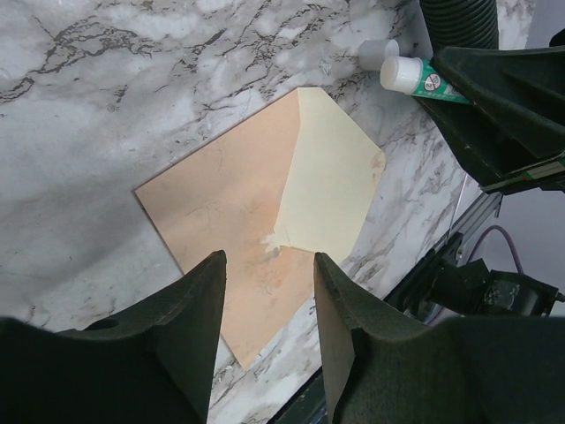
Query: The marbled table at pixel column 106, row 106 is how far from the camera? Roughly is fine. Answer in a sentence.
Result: Measured from the camera, the marbled table at pixel column 106, row 106 is 5 in away.
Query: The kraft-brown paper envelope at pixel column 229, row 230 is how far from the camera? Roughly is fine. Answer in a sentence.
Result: Measured from the camera, the kraft-brown paper envelope at pixel column 229, row 230 is 8 in away.
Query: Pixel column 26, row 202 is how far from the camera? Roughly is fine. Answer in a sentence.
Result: Measured from the camera, pixel column 26, row 202 is 5 in away.
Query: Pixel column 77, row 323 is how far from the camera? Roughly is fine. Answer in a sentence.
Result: Measured from the camera, pixel column 77, row 323 is 6 in away.
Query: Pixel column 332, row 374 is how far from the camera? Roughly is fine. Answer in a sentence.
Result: Measured from the camera, pixel column 332, row 374 is 4 in away.
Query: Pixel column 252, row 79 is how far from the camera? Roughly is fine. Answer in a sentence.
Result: Measured from the camera, pixel column 252, row 79 is 7 in away.
